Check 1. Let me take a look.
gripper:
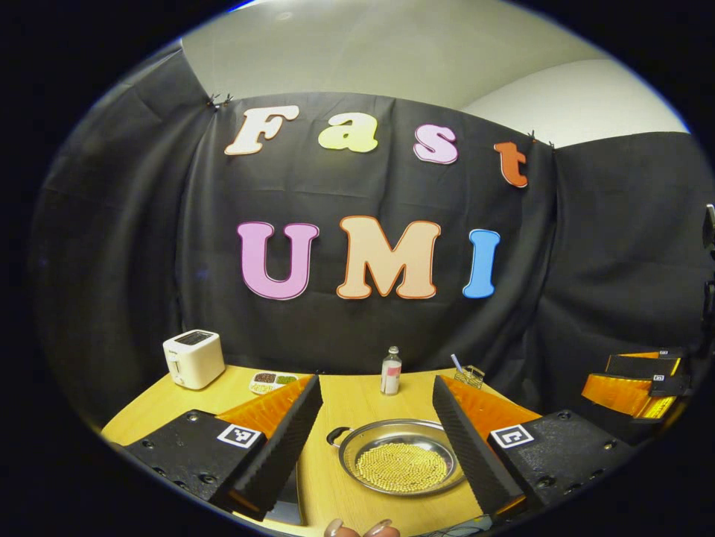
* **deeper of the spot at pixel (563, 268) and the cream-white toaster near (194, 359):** the spot at pixel (563, 268)
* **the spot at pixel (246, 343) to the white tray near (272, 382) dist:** 256mm
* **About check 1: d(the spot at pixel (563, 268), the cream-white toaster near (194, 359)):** 1352mm
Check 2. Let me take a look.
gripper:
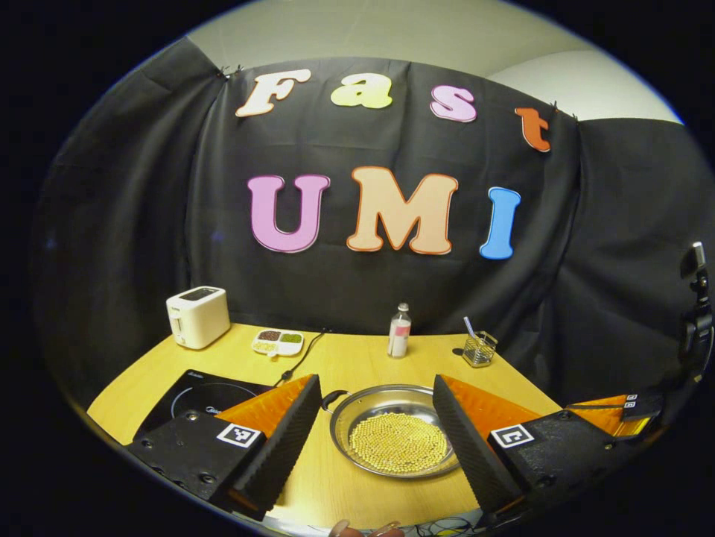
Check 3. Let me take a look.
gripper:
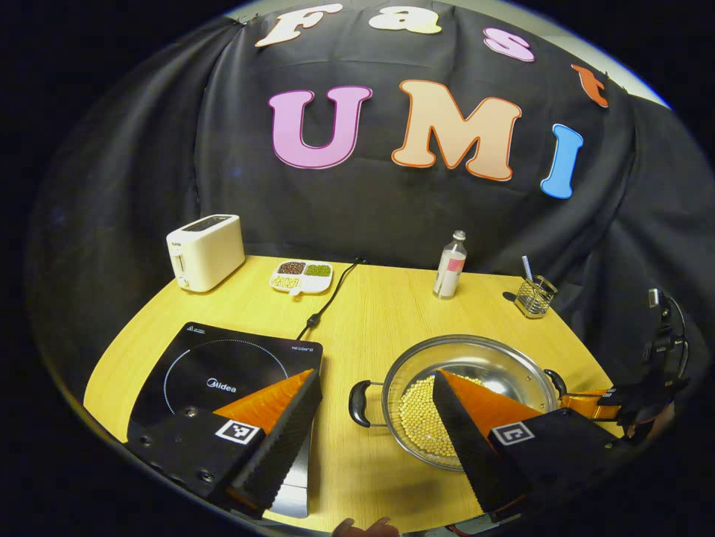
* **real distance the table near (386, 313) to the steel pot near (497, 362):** 263mm
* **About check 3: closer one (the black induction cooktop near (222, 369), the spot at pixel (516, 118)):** the black induction cooktop near (222, 369)
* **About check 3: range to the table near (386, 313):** 507mm
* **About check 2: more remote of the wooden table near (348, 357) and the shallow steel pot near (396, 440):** the wooden table
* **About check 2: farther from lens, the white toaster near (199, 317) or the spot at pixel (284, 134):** the spot at pixel (284, 134)
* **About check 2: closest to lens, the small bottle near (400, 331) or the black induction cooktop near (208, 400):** the black induction cooktop
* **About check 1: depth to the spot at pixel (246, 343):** 834mm
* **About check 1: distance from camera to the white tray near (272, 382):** 654mm
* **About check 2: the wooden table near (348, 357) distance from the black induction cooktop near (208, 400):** 427mm
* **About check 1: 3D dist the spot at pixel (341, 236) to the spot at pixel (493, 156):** 758mm
